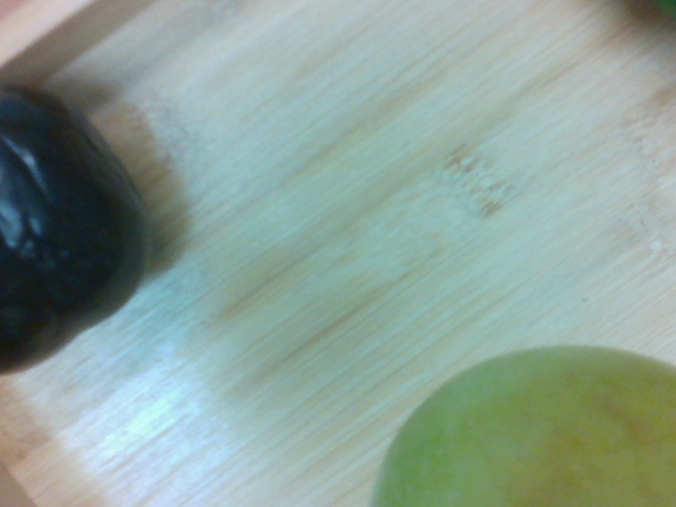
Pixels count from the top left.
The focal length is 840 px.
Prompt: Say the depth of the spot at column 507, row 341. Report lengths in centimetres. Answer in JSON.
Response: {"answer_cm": 22.9}

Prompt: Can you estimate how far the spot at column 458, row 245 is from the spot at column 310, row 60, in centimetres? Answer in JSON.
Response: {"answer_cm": 6.3}

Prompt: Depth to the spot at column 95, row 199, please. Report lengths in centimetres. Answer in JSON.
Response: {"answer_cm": 19.3}

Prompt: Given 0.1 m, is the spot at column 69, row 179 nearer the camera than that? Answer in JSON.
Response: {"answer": false}

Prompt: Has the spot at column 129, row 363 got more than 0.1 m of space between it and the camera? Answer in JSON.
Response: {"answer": true}

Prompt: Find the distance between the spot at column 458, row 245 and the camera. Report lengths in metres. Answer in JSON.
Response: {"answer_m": 0.228}

